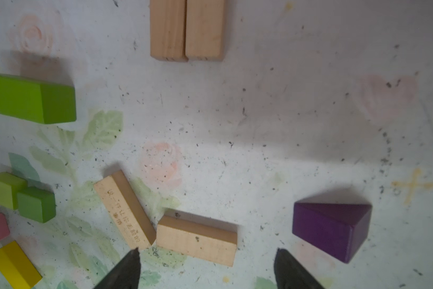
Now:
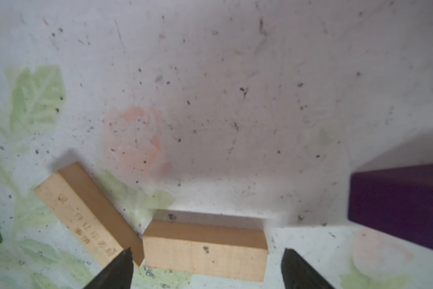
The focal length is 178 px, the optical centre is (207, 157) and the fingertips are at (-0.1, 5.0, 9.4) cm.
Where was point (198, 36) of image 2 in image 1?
[207, 110]
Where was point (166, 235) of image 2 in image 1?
[172, 226]
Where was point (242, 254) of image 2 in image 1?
[220, 245]
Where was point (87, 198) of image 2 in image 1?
[125, 194]
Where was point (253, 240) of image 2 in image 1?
[229, 237]
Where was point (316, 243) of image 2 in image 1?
[271, 246]
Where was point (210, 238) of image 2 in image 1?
[200, 232]
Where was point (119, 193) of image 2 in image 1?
[144, 194]
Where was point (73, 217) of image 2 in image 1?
[114, 205]
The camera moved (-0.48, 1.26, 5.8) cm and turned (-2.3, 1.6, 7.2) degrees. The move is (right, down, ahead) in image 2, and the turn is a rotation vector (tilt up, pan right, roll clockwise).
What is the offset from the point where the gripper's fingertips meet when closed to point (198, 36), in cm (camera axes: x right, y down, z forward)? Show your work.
In image 1: (207, 110)
Lens distortion: small
Corrected for the turn = (207, 110) rotated by (2.3, -1.6, -7.2) degrees = (196, 103)
Parallax in y = 103 - 36 = 67 px
Pixels from centre = 103 - 157 = -54 px
Depth = (focal length · move down - pixels from centre · move ahead) / parallax = (178 · 1.26 - (-54) · 5.8) / 67 = (224.28 - (-313.2)) / 67 = 537.48 / 67 = 8.0 cm
Right of the camera ≈ -0.4 cm
Down from the camera ≈ -5.2 cm
Offset = (right, down, depth) - fingertips = (-0.4, -5.2, 8.0) - (-0.1, 5.0, 9.4) = (-0.3, -10.2, -1.4) cm
Between the fingers? no
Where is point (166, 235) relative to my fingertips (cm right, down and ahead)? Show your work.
In image 1: (172, 226)
Lens distortion: small, but non-square pixels can throw off triangulation
Estimated depth ≈ 10.9 cm
Right of the camera ≈ -2.6 cm
Down from the camera ≈ 4.4 cm
Offset = (right, down, depth) - fingertips = (-2.6, 4.4, 10.9) - (-0.1, 5.0, 9.4) = (-2.5, -0.6, 1.5) cm
Between the fingers? no
